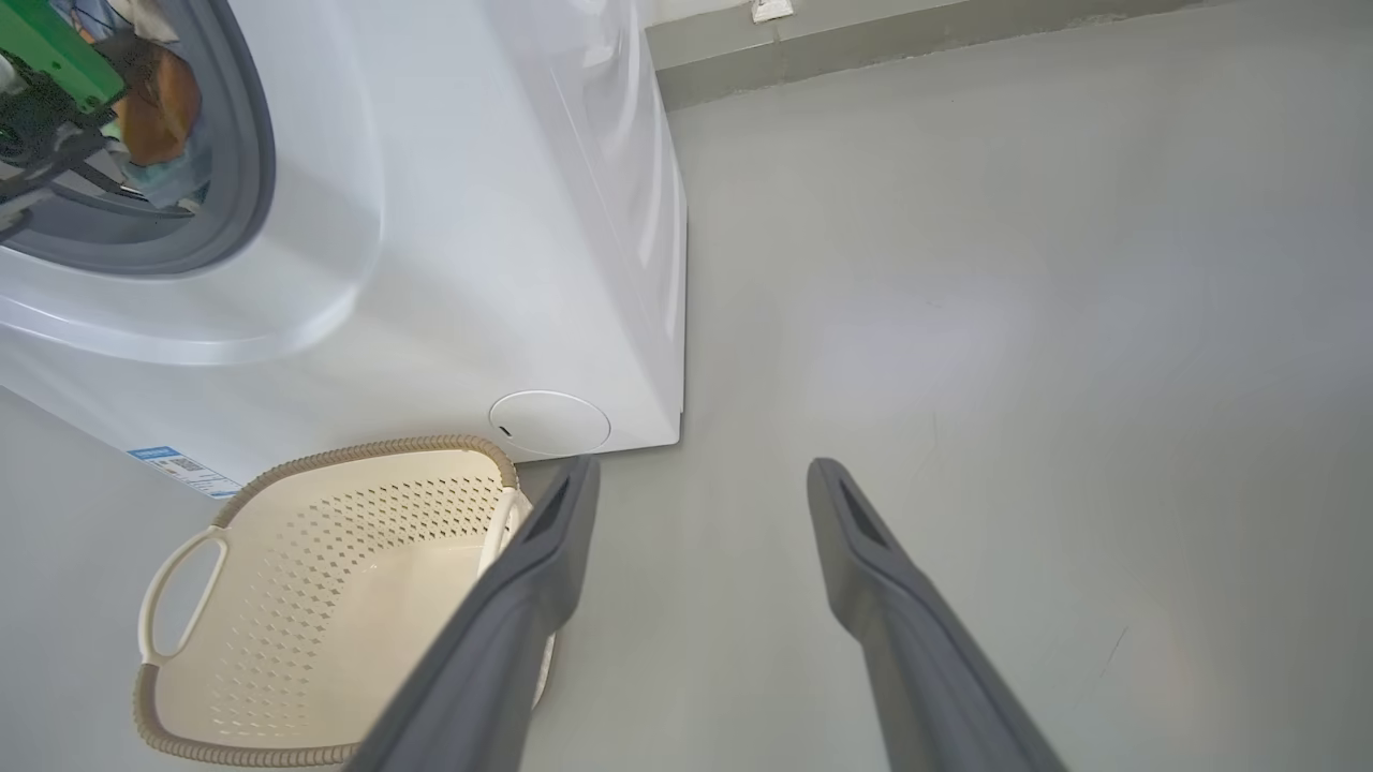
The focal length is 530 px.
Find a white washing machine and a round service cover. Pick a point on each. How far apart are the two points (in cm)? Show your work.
White washing machine: at (483, 216), depth ~ 30.4 cm
Round service cover: at (549, 421), depth ~ 47.6 cm
Difference across the image ~ 13.2 cm
Depth difference = 47.6 - 30.4 = 17.2 cm
Straight-line distance = sqrt(difference across the image**2 + depth difference**2) = sqrt(13.2**2 + 17.2**2) = 21.7 cm
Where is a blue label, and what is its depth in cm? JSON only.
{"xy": [177, 466], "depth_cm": 54.5}
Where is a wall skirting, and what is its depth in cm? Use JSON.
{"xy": [858, 44], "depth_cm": 87.1}
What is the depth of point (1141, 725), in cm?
31.7
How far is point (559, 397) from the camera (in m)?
0.446
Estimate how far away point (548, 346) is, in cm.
39.5
